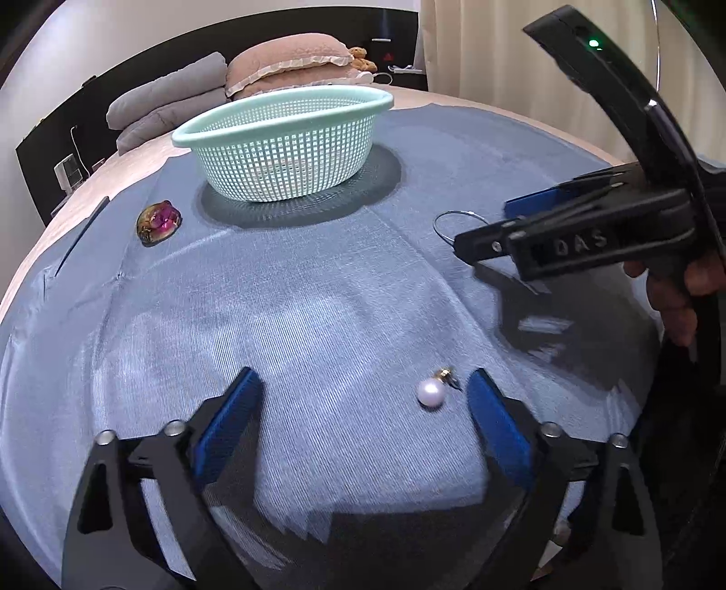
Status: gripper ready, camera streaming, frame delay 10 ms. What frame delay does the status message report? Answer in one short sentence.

The reported frame delay is 10 ms.

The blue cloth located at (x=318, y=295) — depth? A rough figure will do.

~14cm

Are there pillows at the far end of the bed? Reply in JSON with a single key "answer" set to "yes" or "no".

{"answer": "yes"}

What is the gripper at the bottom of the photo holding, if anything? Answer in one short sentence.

The gripper's jaws are open and it isn't holding anything.

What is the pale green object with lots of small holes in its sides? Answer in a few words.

A plastic basket

